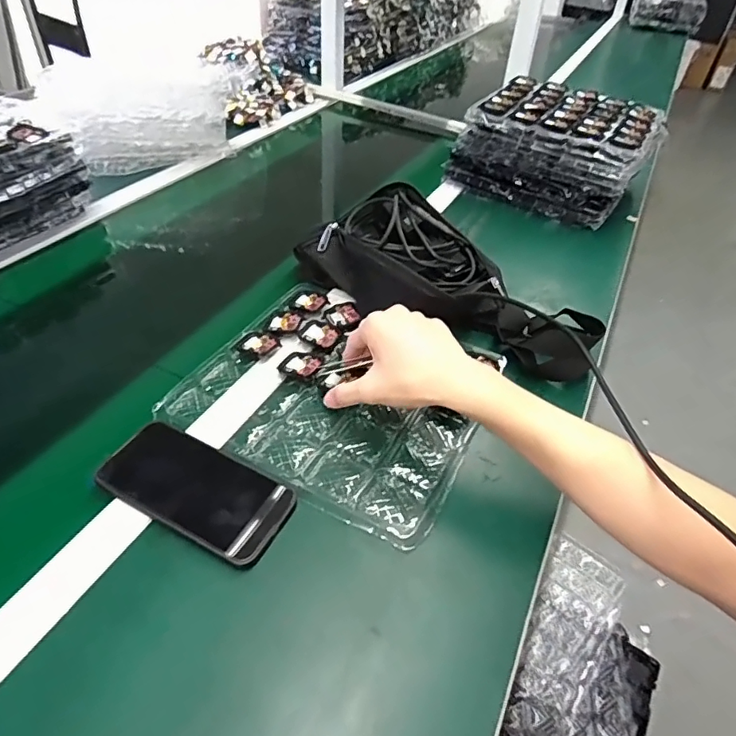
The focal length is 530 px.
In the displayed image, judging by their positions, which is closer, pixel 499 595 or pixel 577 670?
pixel 499 595

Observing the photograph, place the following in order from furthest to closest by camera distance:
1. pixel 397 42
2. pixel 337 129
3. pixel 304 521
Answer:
1. pixel 397 42
2. pixel 337 129
3. pixel 304 521

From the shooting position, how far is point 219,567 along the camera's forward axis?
0.398 meters

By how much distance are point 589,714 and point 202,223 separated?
44.30 inches

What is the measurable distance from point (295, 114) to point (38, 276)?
2.319 ft

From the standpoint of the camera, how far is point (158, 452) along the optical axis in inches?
18.35

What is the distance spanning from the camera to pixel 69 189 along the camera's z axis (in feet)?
2.562

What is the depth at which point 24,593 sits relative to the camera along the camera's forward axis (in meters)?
0.394

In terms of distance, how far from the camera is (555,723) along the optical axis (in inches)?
33.26

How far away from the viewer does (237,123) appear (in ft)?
3.652

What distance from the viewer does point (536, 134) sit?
85.3cm

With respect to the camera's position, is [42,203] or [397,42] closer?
[42,203]

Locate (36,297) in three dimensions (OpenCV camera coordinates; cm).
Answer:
(-49.2, -10.5, 78.1)

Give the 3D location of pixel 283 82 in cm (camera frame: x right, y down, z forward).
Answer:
(-19.7, -66.9, 123.2)

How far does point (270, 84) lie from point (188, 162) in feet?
1.293

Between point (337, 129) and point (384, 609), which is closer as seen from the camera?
point (384, 609)

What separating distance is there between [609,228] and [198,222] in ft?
2.541

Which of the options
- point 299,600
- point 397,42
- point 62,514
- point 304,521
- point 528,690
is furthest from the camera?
point 397,42

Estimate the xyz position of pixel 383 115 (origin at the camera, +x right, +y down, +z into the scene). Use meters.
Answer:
(0.037, -0.609, 1.267)

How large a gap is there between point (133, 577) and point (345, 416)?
231 millimetres

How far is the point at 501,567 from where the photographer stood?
45.3cm

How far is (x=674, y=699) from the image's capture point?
40.25 inches

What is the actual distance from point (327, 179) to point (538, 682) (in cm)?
127.9
